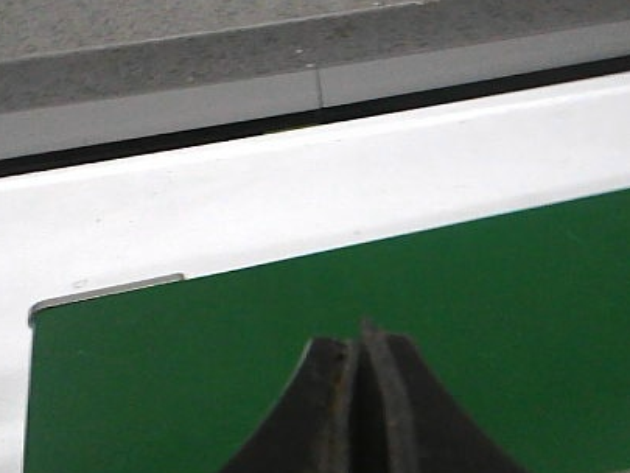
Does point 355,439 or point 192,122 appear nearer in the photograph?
point 355,439

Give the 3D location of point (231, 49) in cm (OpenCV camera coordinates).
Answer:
(-5.7, -12.6, 51.5)

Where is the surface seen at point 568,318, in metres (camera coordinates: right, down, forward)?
(0.122, 0.039, 0.363)

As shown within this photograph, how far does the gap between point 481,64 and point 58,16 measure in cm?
30.4

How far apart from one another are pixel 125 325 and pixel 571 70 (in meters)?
0.399

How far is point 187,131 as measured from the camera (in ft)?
1.891

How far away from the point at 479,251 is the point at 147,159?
0.279m

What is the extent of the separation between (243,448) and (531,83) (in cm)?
55.5

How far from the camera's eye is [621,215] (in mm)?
402

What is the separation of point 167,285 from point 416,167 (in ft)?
0.713

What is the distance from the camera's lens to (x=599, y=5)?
20.95 inches

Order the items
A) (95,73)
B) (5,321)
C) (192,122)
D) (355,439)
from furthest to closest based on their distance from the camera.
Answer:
(192,122) → (95,73) → (5,321) → (355,439)

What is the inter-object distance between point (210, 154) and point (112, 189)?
73mm

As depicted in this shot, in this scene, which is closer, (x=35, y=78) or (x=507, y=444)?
(x=507, y=444)

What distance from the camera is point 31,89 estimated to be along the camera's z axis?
51.9 cm

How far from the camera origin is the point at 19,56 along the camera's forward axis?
501 millimetres

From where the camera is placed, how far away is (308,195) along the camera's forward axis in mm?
531

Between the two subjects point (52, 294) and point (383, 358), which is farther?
point (52, 294)

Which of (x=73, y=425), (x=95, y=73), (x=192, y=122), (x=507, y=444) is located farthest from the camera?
(x=192, y=122)

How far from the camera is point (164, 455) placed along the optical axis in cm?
33.9

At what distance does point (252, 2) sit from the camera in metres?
0.523

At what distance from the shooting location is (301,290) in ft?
1.279

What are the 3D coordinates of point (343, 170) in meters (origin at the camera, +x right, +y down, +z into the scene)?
(0.020, -0.047, 0.544)
